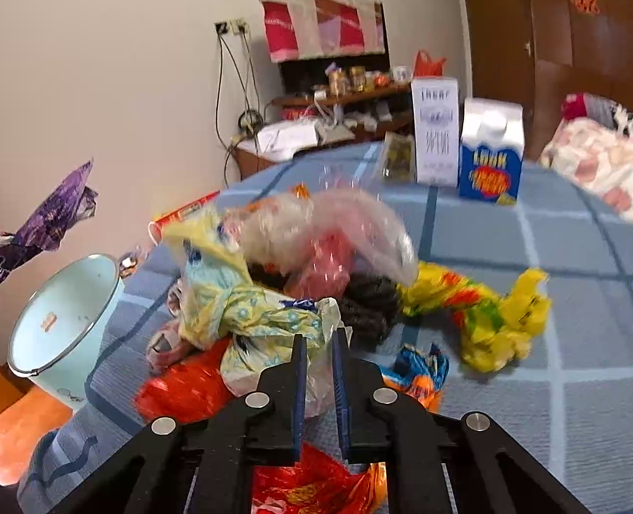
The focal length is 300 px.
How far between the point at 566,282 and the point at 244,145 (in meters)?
1.434

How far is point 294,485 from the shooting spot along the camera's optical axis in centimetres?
10.3

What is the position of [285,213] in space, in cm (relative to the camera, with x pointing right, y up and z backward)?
(-1.9, 2.7, -18.8)

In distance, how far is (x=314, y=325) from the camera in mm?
125

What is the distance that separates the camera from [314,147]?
3.901 ft

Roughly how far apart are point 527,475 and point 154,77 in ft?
5.093

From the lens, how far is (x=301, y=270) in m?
0.180

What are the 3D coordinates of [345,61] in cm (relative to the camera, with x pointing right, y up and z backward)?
(17.1, 114.6, -151.6)

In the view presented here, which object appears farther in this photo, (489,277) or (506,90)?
(506,90)

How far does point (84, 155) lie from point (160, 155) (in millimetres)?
378

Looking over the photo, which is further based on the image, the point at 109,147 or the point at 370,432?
the point at 109,147

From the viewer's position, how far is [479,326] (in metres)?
0.163

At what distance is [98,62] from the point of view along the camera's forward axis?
0.848 meters

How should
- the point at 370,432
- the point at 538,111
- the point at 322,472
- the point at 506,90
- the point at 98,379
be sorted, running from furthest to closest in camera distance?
the point at 506,90
the point at 538,111
the point at 98,379
the point at 322,472
the point at 370,432

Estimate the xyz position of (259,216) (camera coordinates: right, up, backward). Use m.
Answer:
(-0.037, 0.026, -0.194)

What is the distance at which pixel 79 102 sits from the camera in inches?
34.16

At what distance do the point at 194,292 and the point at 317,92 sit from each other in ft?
4.841

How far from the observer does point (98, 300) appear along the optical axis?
0.410 metres

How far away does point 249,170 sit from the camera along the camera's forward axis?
1455 mm

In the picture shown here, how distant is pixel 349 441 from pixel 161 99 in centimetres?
150.3

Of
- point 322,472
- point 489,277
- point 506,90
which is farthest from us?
point 506,90

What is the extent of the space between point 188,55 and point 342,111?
0.798m
